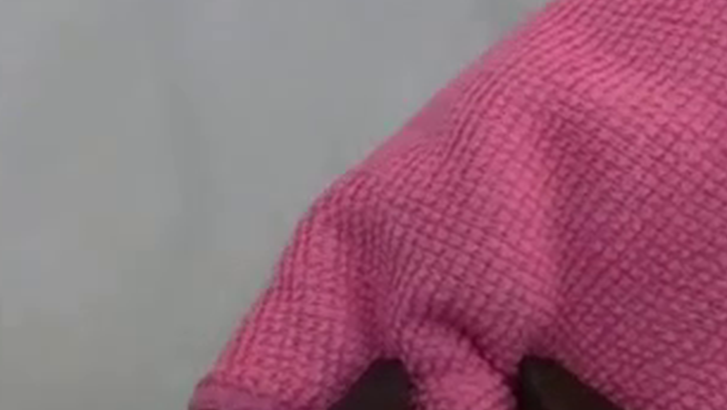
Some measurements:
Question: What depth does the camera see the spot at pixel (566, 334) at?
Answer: Roughly 4.2 inches.

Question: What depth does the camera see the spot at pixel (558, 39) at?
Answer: Roughly 4.9 inches.

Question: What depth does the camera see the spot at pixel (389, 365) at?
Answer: Roughly 4.0 inches.

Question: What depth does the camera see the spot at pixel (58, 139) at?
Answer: Roughly 4.9 inches.

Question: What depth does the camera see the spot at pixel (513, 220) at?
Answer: Roughly 4.3 inches.

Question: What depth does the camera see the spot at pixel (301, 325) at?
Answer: Roughly 4.3 inches.

